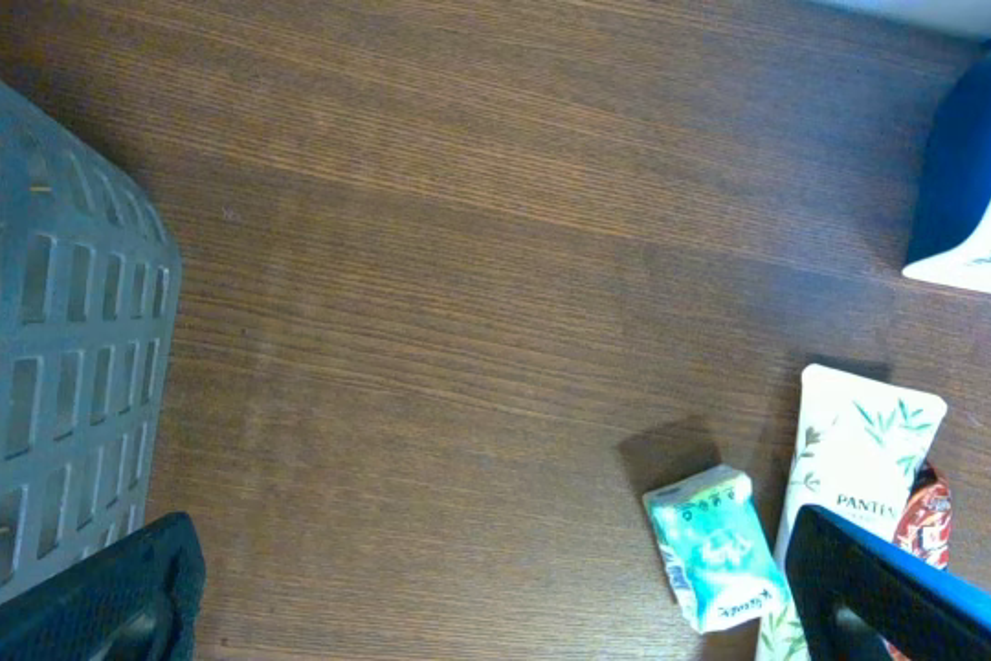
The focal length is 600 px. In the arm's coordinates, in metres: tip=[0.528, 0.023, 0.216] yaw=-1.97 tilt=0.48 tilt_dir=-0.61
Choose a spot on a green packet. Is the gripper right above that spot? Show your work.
Green packet: at (727, 581)
Where the gripper would land: (453, 398)
Error right in the picture ≈ 0.136 m
Error up in the picture ≈ -0.089 m
Picture right, in the arm's axes = (cos(yaw), sin(yaw)) = (cos(-1.97), sin(-1.97)) = (-0.389, -0.921)
Picture up, in the arm's axes = (-sin(yaw), cos(yaw)) = (0.921, -0.389)
Move = error right * picture right + error up * picture up = 0.136 * (-0.389, -0.921) + (-0.089) * (0.921, -0.389) = (-0.135, -0.091) m
Goal = tip + move = (0.528, 0.023) + (-0.135, -0.091) = (0.393, -0.068) m
Length of the move = sqrt((-0.135)^2 + (-0.091)^2) = 0.163 m
Lined up (within 0.02 m)? 0.163 >= 0.02, so no
